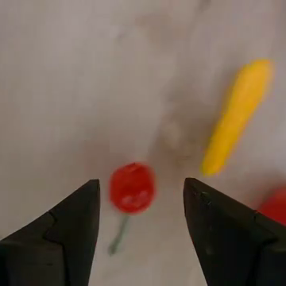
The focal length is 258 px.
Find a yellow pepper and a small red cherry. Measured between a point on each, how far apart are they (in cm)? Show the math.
Yellow pepper: pixel (237, 115), depth ≈ 12.7 cm
Small red cherry: pixel (132, 188), depth ≈ 11.2 cm
Gap in the image plane ≈ 6.3 cm
Depth gap = 12.7 − 11.2 = 1.5 cm
Distance = √(gap in the image plane² + depth gap²) = √(6.3² + 1.5²) = 6.5 cm
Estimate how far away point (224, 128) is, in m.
0.129
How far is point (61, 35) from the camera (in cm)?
12.6
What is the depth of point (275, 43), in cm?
13.5
